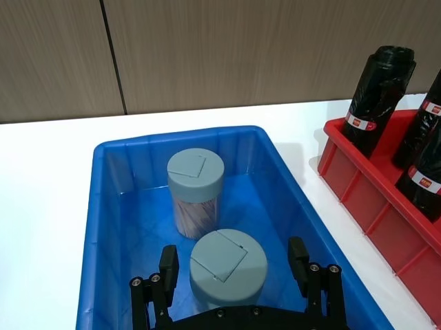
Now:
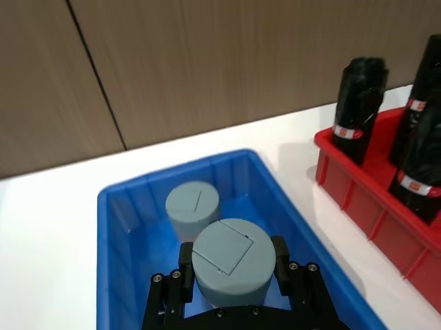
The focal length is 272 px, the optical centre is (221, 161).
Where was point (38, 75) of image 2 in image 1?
[43, 16]
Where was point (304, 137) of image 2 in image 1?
[310, 129]
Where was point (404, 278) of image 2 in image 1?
[395, 275]
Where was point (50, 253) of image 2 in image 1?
[35, 205]
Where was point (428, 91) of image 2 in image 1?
out of view
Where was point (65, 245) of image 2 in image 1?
[52, 199]
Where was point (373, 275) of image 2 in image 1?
[365, 269]
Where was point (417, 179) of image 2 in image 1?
[428, 176]
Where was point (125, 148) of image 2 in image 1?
[125, 112]
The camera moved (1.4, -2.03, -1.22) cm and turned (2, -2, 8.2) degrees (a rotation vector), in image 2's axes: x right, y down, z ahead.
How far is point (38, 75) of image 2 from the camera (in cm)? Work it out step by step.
Match in image 1: (43, 16)
Lens distortion: small
Without the rotation = (43, 16) rotated by (-2, 2, -8.2) degrees = (42, 56)
Parallax in y = 56 - 75 = -19 px
Pixels from centre = 56 - 161 = -105 px
Depth = (focal length × move down - pixels from centre × move ahead) / parallax = (272 × (-2.03) - (-105) × (-1.22)) / (-19) = (-552.16 - 128.1) / (-19) = -680.26 / (-19) = 35.8 cm
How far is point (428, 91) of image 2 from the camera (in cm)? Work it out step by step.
Match in image 1: out of view, so can't triangulate
Depth ≈ 30.6 cm
